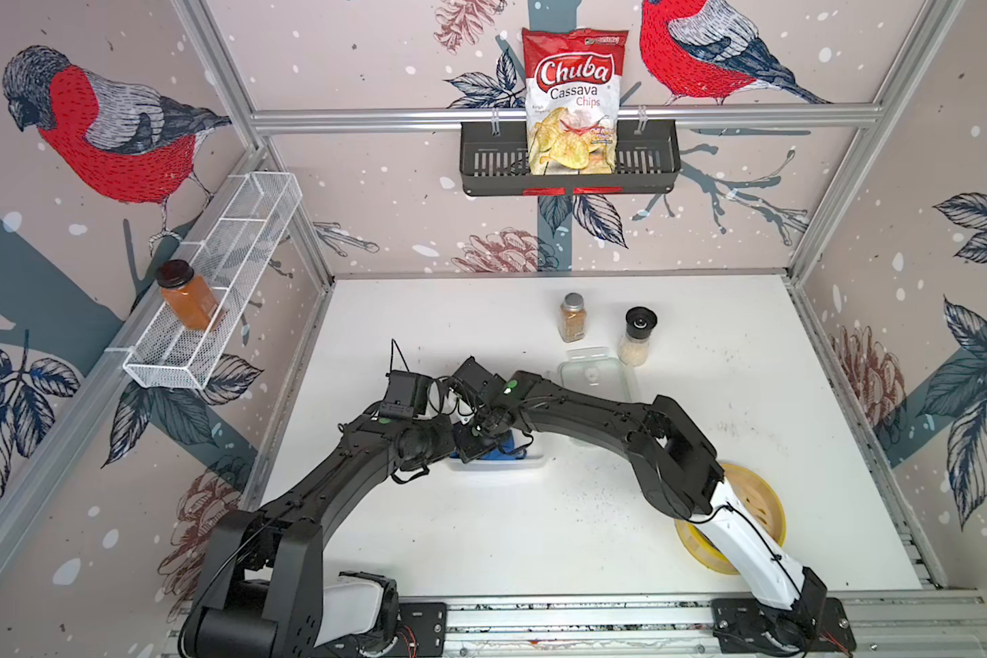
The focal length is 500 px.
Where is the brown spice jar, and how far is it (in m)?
(573, 312), 1.040 m
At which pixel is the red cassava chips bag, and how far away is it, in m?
(573, 77), 0.865 m
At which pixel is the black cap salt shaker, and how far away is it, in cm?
(640, 321), 98.8 cm
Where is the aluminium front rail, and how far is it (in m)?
(971, 619), 0.765 m
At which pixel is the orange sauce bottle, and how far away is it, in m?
(185, 295), 0.670 m
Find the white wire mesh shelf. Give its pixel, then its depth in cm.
(230, 246), 85.3 cm
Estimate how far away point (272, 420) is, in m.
1.036
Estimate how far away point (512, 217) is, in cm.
116.6
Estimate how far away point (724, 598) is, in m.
0.766
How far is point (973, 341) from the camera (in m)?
0.780
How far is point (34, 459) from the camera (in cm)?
54.1
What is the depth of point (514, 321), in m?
1.134
